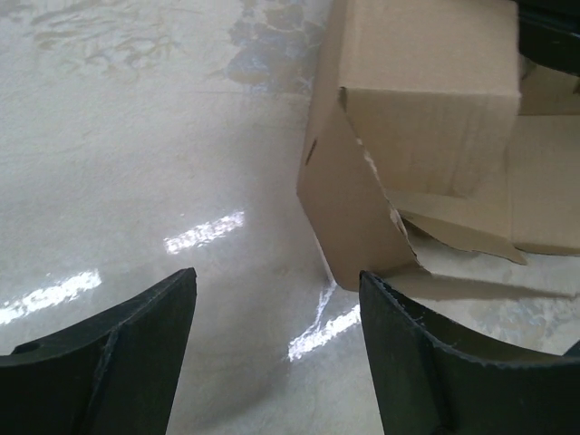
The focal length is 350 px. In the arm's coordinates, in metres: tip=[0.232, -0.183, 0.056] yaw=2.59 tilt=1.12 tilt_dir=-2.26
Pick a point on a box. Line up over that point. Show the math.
Box: at (420, 144)
Going straight down, the gripper lands at: (255, 287)
Error right in the image ≈ 0.041 m
Error up in the image ≈ 0.044 m
Image right, in the arm's axes = (cos(yaw), sin(yaw)) = (cos(2.59), sin(2.59)) = (-0.852, 0.524)
Image up, in the arm's axes = (-sin(yaw), cos(yaw)) = (-0.524, -0.852)
Move = error right × image right + error up × image up = 0.041 × (-0.852, 0.524) + 0.044 × (-0.524, -0.852) = (-0.058, -0.016) m
Target = tip + move = (0.232, -0.183) + (-0.058, -0.016) = (0.174, -0.199) m
Distance to move = √((-0.058)² + (-0.016)²) = 0.060 m
Lined up already (within 0.02 m)? 0.060 ≥ 0.02, so no
